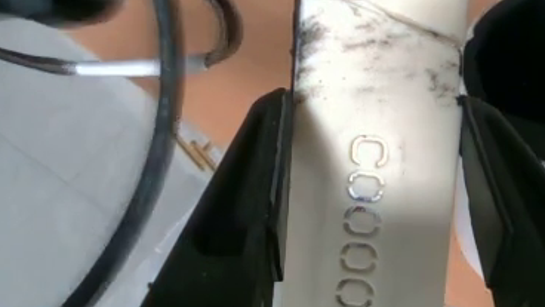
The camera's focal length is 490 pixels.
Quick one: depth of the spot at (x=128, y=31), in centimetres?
Around 76.7 centimetres.
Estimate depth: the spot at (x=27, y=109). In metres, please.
Around 0.999 metres.
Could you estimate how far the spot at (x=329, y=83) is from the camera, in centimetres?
Around 12.4 centimetres.
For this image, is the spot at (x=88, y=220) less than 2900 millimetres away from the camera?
Yes.
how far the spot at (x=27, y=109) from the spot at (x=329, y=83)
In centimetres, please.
Around 100.3 centimetres.
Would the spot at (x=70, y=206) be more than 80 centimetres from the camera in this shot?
Yes.
